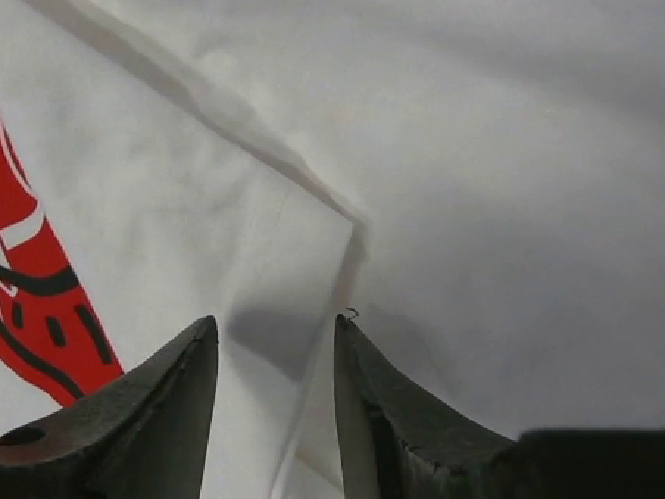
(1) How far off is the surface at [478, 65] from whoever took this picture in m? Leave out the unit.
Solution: 0.128
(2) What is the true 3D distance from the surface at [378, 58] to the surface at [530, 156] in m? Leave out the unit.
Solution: 0.041
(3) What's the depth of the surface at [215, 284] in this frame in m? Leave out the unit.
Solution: 0.175
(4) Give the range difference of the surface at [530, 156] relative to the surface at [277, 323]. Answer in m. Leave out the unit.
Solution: -0.041
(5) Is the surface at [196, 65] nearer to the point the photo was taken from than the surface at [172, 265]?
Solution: yes
